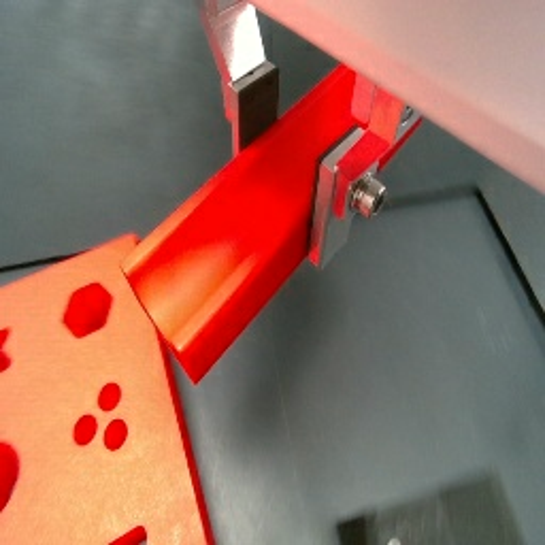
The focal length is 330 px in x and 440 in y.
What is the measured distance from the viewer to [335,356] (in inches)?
11.40

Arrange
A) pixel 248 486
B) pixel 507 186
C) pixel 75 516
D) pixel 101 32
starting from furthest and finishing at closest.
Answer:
pixel 507 186
pixel 101 32
pixel 248 486
pixel 75 516

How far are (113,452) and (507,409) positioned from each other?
0.303 meters

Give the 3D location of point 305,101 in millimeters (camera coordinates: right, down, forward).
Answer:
(18, -59, 150)

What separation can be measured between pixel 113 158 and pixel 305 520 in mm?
281

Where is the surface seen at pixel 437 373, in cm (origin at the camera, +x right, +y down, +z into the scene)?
(14.8, 6.4, 28.5)

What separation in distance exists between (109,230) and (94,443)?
16.4 cm

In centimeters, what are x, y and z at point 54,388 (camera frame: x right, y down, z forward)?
(-14.3, 5.8, 22.3)

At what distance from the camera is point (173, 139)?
31.0 cm

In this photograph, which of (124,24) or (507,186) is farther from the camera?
(507,186)

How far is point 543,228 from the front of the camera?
31.5 centimetres

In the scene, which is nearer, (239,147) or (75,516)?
(239,147)

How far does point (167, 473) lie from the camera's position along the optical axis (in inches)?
8.00

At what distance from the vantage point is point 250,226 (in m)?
0.120

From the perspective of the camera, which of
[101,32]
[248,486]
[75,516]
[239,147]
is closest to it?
[239,147]

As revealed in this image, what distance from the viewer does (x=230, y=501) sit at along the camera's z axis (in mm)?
243

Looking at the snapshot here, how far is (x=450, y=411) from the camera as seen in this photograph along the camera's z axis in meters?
0.272

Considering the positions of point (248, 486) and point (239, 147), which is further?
point (248, 486)

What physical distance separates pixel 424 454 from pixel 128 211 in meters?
0.303

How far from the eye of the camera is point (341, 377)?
28.2cm

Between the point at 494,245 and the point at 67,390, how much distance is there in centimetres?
39.7

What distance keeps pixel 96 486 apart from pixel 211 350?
0.142m

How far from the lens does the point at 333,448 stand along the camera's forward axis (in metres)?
0.259
